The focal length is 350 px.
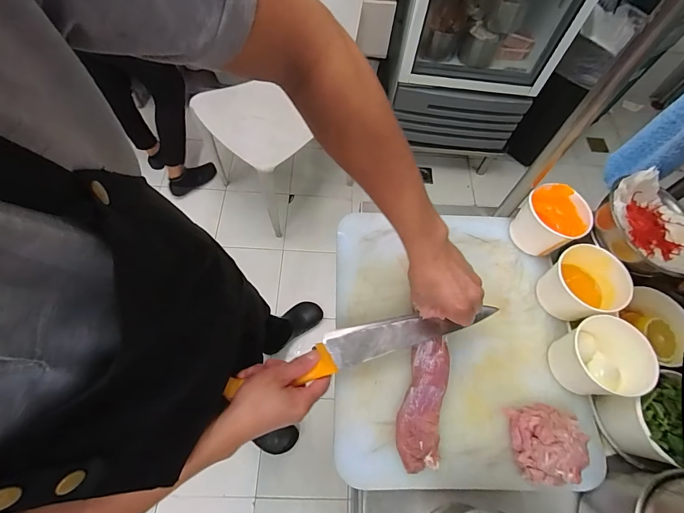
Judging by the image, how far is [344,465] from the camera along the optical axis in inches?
16.28

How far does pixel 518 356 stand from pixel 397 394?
187 mm

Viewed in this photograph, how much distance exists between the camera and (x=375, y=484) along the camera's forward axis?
410 mm

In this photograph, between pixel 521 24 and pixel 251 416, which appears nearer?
pixel 251 416

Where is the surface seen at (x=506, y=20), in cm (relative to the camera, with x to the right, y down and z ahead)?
(57.8, -83.2, 122.1)

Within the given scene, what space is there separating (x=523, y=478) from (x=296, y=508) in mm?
915

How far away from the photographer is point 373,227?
1.889 feet

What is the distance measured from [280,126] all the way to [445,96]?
647mm

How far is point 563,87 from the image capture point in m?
1.477

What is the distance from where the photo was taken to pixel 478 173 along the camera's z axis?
66.17 inches

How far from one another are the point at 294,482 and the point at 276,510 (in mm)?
89

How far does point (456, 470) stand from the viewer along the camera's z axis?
0.423 m

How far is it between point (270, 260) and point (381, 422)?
1.089 metres

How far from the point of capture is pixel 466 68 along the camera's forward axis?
4.246ft

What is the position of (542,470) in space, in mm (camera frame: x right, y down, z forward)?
(231, 246, 399)

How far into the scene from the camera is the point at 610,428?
0.460 meters

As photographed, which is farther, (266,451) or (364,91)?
(266,451)

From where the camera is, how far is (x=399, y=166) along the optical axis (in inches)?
13.02

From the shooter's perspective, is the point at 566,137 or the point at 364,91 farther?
the point at 566,137

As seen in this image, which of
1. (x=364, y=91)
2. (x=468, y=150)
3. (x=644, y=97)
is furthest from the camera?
(x=644, y=97)

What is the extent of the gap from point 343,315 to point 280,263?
3.224 feet

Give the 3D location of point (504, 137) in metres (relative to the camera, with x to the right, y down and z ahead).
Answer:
(0.708, -0.522, 1.514)

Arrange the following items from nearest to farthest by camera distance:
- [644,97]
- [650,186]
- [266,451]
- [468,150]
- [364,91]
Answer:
[364,91]
[650,186]
[266,451]
[468,150]
[644,97]
